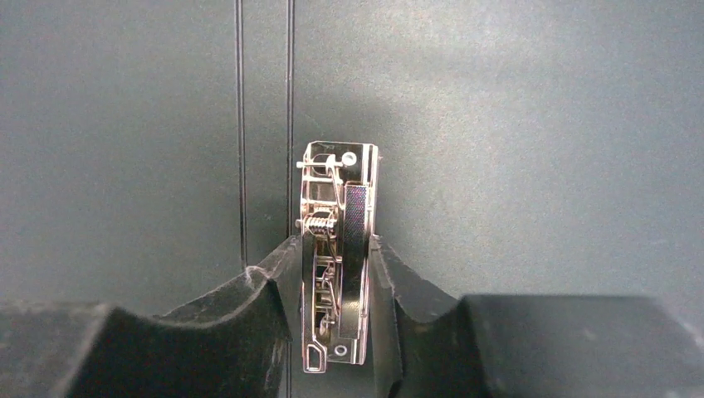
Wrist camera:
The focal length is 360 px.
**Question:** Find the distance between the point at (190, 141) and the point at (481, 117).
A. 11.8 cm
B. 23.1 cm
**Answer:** A

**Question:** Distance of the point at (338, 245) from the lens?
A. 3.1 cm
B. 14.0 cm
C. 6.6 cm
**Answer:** B

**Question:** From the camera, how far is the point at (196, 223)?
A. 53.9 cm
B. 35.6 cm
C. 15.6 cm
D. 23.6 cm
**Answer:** C

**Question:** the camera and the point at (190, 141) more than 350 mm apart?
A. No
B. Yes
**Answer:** A

